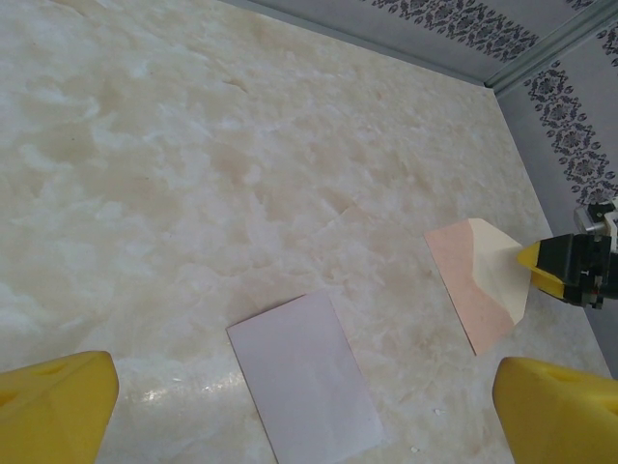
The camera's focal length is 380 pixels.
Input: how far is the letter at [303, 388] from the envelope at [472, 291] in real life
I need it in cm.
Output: 29.0 cm
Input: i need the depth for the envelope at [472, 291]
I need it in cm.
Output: 49.8 cm
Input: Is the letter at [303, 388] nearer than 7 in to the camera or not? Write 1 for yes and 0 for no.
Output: 0
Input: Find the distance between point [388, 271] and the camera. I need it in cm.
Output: 42.5 cm
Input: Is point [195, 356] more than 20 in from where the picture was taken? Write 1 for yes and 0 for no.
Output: 0
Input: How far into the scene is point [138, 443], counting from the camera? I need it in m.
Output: 0.245 m
